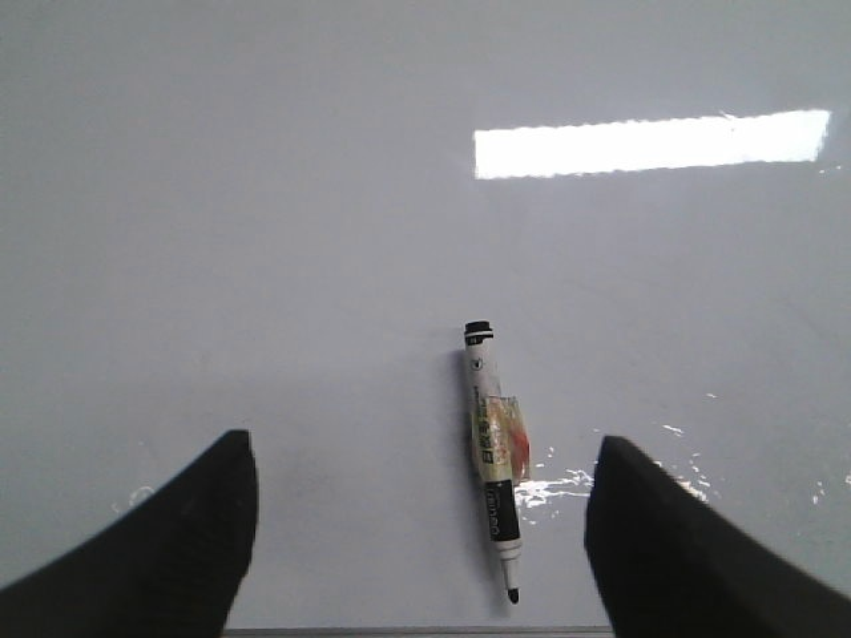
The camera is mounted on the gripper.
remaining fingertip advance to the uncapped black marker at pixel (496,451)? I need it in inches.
Roughly 7.2 inches ahead of the tips.
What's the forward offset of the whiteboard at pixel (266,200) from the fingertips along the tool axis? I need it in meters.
I'd say 0.288 meters.
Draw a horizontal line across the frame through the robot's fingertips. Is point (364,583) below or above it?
Point (364,583) appears below the robot's fingertips in the frame.
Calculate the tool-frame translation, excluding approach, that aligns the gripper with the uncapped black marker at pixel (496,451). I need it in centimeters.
It's 3.8 centimeters to the right and 11.8 centimeters down in the gripper's frame.
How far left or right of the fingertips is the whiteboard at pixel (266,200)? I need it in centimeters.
Approximately 9.0 centimeters to the left.
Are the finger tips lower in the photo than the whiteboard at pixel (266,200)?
Yes.
